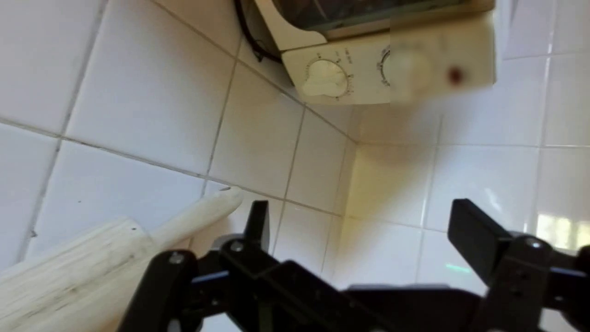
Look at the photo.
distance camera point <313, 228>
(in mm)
429 mm
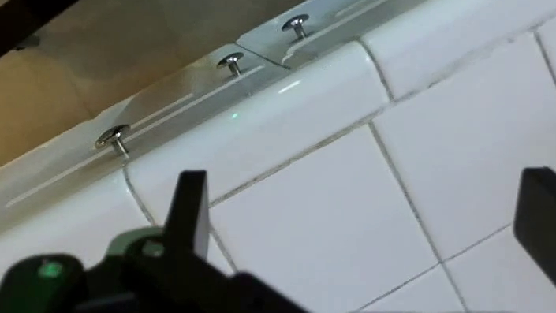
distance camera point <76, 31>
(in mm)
1203 mm
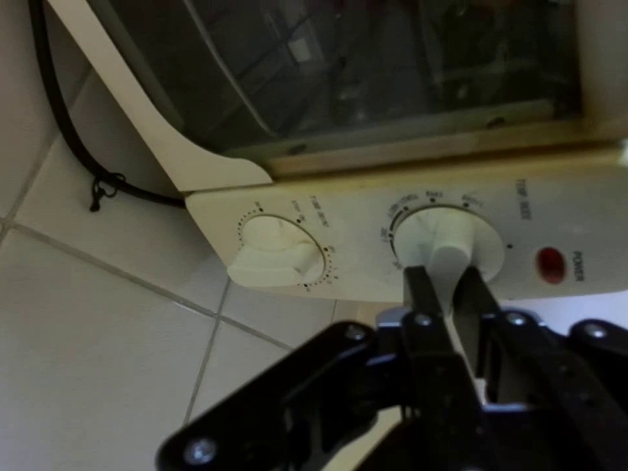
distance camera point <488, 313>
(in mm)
129 mm
